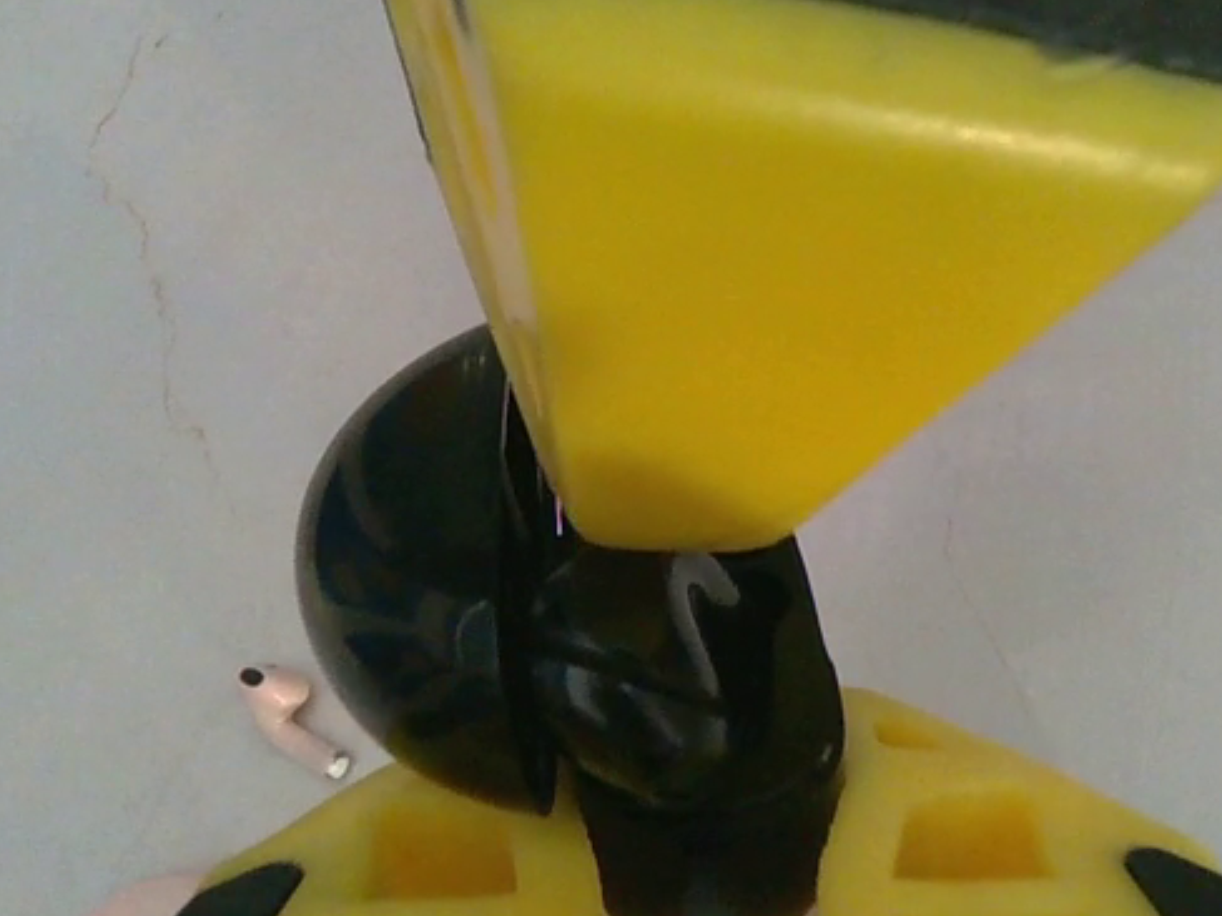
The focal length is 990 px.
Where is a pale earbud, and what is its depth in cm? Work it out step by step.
Position in the image: (284, 706)
Endpoints: (264, 665), (320, 774)
Apparent size = sqrt((320 - 264)^2 + (774 - 665)^2) = 123 px
True size: about 2.7 cm
Distance from the camera = focal length * true size / apparent size = 990 * 2.7 / 123 = 21.7 cm
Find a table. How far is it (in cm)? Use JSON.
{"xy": [96, 287], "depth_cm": 31.4}
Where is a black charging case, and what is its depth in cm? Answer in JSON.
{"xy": [460, 588], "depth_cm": 6.5}
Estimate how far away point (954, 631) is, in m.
0.204
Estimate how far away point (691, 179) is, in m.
0.040
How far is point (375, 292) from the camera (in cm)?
28.7
